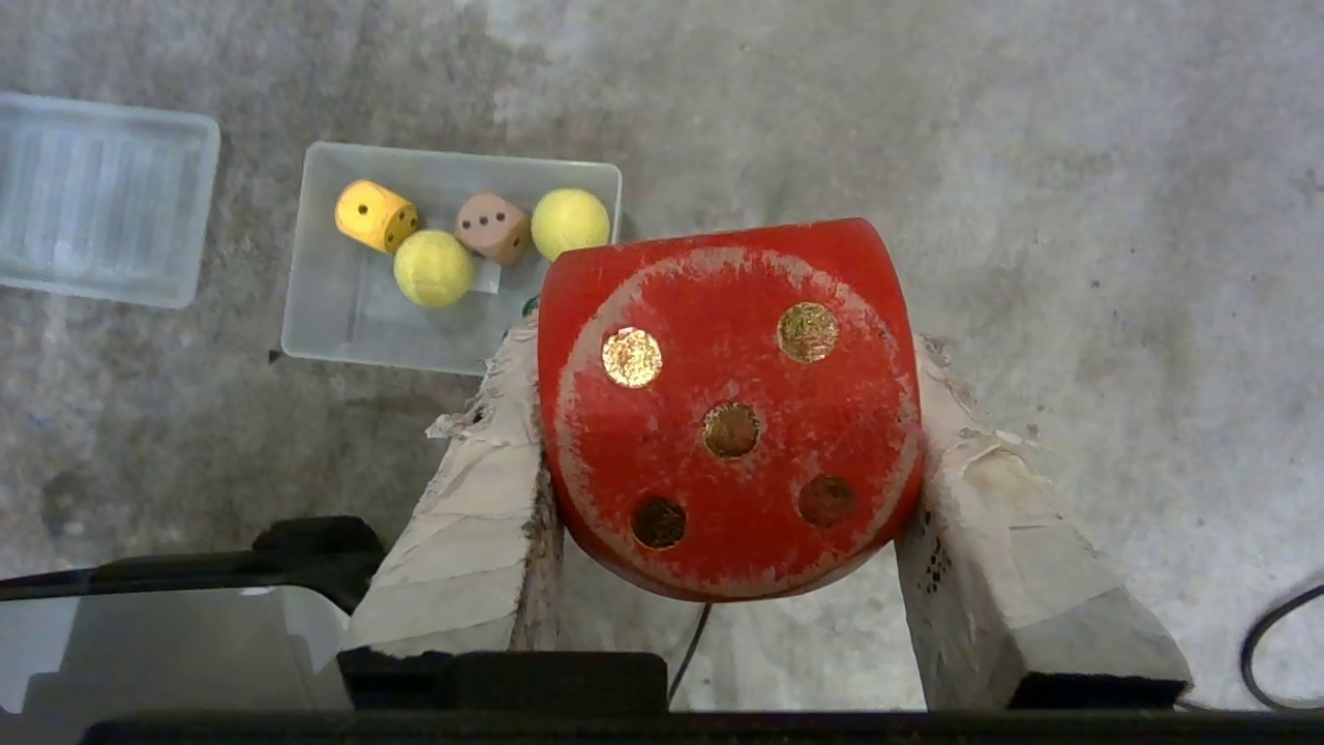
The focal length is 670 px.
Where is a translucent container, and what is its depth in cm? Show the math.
Position in the image: (108, 167)
Endpoints: (89, 296), (111, 106)
Size in pixels = √((111 - 89)² + (296 - 106)²) = 191 px
Physical size ≈ 18.7 cm
Depth = focal length × physical size / size in pixels = 670 × 18.7 / 191 = 65.6 cm
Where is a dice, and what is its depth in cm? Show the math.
Position in the image: (493, 220)
Endpoints: (462, 207), (526, 249)
Size in pixels = √((526 - 462)² + (249 - 207)²) = 77 px
Physical size ≈ 6.3 cm
Depth = focal length × physical size / size in pixels = 670 × 6.3 / 77 = 54.8 cm
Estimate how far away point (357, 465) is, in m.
0.609
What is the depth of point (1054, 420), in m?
0.574
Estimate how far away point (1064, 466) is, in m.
0.572
